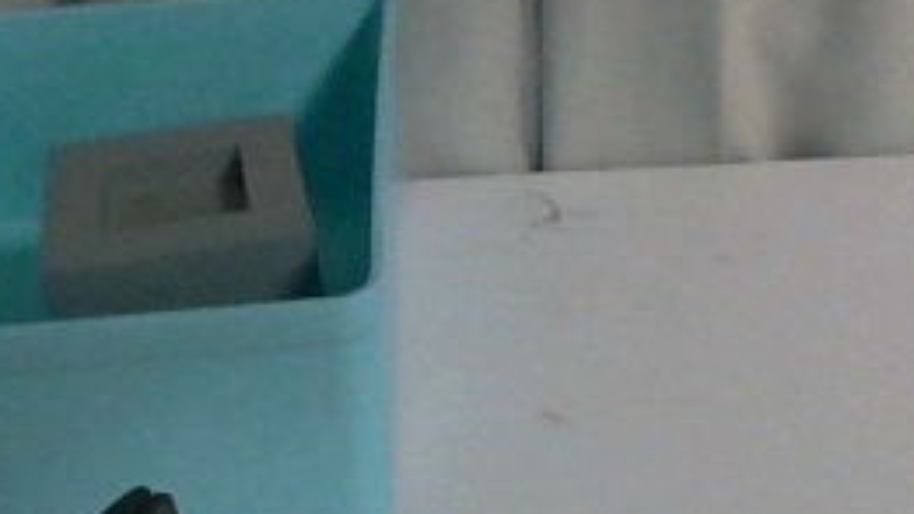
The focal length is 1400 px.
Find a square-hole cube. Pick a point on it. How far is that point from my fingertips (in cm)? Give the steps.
Where the fingertips would meet: pixel (682, 500), depth ≈ 10.0 cm
Square-hole cube: pixel (162, 222), depth ≈ 47.6 cm
Forward = object depth − fingertip depth = 47.6 − 10.0 = 37.6 cm
Right of the fingertips ≈ -14.8 cm
Down from the fingertips ≈ -1.1 cm
Distance = √(forward² + right² + down²) = √(37.6² + (-14.8)² + (-1.1)²) = 40.4 cm
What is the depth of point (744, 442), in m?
0.493
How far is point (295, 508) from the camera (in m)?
0.439
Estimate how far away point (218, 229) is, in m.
0.462
